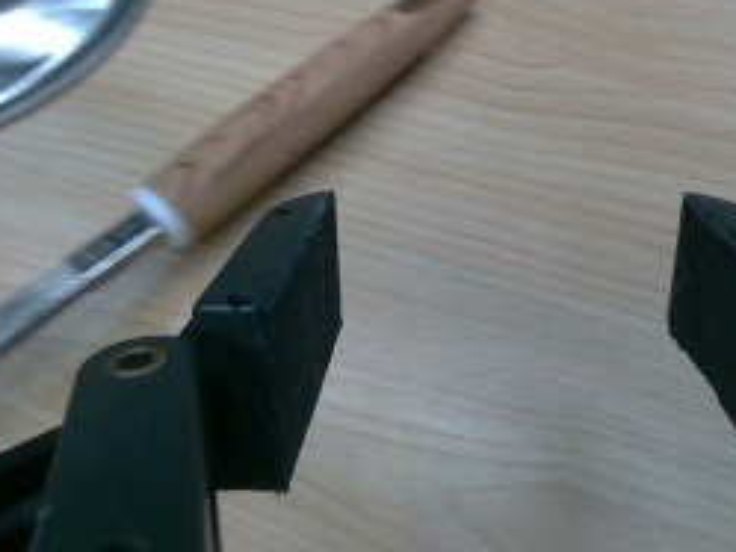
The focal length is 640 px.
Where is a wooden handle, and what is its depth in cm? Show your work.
Position in the image: (223, 169)
Edges: (287, 75), (331, 131)
Size in pixels = √((331 - 287)² + (131 - 75)²) = 71 px
Actual size ≈ 1.9 cm
Depth = focal length × actual size / size in pixels = 640 × 1.9 / 71 = 17.1 cm
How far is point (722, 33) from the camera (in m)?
0.212
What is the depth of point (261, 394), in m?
0.071
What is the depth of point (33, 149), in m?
0.186
